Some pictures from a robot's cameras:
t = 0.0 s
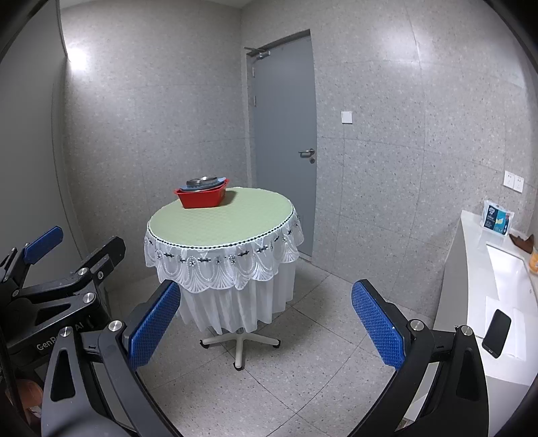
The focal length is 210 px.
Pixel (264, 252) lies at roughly 0.66 m from the camera.
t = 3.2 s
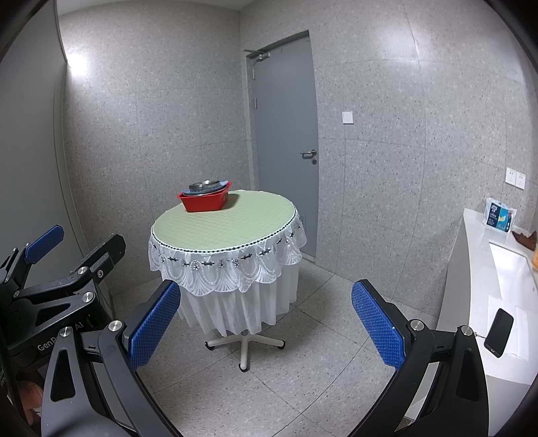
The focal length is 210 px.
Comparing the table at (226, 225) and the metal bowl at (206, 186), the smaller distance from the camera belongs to the table.
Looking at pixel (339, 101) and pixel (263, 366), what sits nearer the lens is pixel (263, 366).
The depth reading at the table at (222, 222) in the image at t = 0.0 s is 0.77 m.
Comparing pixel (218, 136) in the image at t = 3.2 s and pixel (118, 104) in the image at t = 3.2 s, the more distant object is pixel (218, 136) in the image at t = 3.2 s.
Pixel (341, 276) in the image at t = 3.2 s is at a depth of 1.84 m.
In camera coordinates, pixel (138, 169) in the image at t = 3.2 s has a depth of 1.58 m.
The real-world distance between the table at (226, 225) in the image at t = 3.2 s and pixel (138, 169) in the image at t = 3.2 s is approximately 1.37 m.
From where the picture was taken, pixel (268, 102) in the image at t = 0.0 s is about 1.93 m away.
